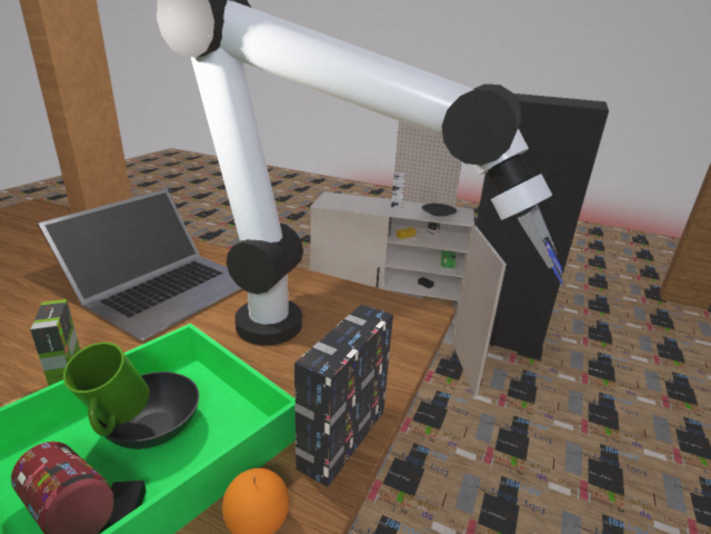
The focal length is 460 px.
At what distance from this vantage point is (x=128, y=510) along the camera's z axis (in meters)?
0.588

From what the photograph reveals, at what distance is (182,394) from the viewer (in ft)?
2.536

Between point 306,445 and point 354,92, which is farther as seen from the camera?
point 354,92

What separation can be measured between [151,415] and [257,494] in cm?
29.1

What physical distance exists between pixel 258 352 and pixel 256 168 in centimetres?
36.1

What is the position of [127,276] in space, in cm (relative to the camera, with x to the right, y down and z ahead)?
(-55.1, 2.3, 111.5)

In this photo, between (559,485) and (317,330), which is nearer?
(317,330)

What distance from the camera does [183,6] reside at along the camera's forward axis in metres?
0.712

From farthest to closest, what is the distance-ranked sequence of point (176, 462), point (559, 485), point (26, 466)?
point (559, 485)
point (176, 462)
point (26, 466)

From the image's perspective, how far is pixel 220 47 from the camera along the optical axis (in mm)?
752

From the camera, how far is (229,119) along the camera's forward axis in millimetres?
791

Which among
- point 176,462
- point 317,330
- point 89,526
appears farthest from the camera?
point 317,330

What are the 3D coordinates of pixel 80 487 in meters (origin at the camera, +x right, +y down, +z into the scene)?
(-0.309, 0.248, 0.520)

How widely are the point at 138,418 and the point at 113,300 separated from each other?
39.6 centimetres

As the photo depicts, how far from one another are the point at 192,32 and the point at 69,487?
652 millimetres

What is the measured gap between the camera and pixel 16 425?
684 millimetres

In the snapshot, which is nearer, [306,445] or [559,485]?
[306,445]

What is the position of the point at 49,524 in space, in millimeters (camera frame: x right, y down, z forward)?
(-331, 278, 499)

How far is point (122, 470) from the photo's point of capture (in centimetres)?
66.7

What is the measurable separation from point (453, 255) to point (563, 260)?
1.782ft

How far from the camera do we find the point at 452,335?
103.63 inches

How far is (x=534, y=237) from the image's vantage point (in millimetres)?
676

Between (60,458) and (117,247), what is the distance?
0.644 metres
